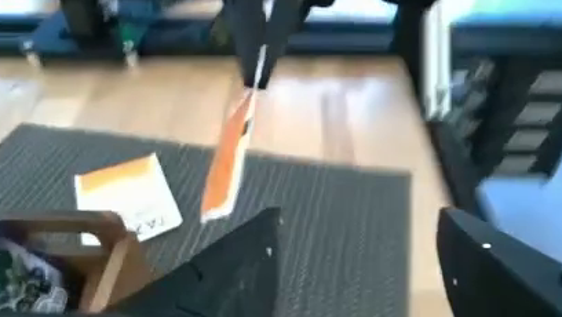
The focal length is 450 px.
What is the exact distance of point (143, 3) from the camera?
0.55 metres

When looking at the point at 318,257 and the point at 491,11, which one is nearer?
the point at 318,257

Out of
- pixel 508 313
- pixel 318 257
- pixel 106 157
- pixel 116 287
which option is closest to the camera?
pixel 508 313

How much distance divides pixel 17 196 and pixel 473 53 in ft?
1.55

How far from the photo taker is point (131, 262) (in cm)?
25.3

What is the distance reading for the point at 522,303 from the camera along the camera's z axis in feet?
0.21

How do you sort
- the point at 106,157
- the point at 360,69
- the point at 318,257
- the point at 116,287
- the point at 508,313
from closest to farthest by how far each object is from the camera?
1. the point at 508,313
2. the point at 116,287
3. the point at 318,257
4. the point at 106,157
5. the point at 360,69

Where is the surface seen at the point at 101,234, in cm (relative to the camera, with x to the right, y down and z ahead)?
(-10.0, 4.3, 25.6)

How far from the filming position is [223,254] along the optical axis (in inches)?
3.12

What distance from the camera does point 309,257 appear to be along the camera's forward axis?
0.31 meters

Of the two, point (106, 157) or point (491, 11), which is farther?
point (491, 11)

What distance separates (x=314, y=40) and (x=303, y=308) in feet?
1.07

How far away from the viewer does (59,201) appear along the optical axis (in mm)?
360

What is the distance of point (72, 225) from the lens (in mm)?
255

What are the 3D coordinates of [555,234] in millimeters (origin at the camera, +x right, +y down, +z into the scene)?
(877, 244, 1355)

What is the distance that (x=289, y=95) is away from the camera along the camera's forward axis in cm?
46.3

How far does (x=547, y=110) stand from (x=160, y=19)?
19.13 inches

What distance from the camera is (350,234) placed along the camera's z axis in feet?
1.06

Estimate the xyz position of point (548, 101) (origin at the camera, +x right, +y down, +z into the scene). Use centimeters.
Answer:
(32.8, -7.0, 51.9)

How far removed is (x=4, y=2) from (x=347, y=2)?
451 mm

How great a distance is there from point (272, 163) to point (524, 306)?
1.063 ft
